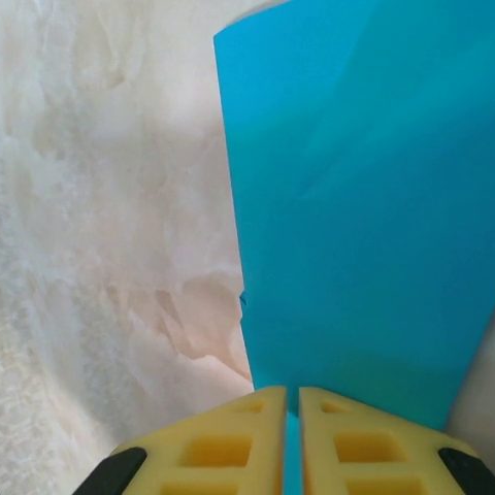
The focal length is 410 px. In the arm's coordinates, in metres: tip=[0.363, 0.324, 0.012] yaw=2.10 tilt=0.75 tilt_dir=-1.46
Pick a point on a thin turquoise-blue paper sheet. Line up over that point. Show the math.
Thin turquoise-blue paper sheet: at (396, 129)
Going straight down, the gripper lands at: (303, 399)
Gap right in the image: about 0.023 m
Gap up in the image: about 0.059 m
Image right, in the arm's axes = (cos(yaw), sin(yaw)) = (cos(2.10), sin(2.10)) = (-0.505, 0.863)
Image up, in the arm's axes = (-sin(yaw), cos(yaw)) = (-0.863, -0.505)
Move = gap right * image right + gap up * image up = 0.023 * (-0.505, 0.863) + 0.059 * (-0.863, -0.505) = (-0.063, -0.010) m
Target = tip + move = (0.363, 0.324) + (-0.063, -0.010) = (0.300, 0.314) m
Distance to move = sqrt((-0.063)^2 + (-0.010)^2) = 0.064 m
Lined up before the move (within 0.02 m)? 0.064 >= 0.02, so no
